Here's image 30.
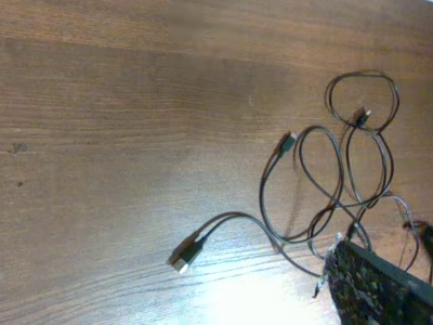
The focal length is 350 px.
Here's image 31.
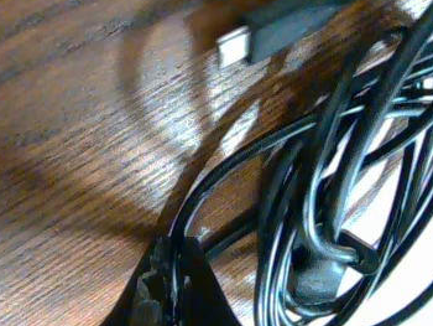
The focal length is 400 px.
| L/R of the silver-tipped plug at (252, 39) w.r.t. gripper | right |
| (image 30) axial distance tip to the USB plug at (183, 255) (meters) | 0.232 |
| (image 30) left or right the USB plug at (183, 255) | right |
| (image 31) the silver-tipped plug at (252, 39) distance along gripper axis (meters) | 0.016 |
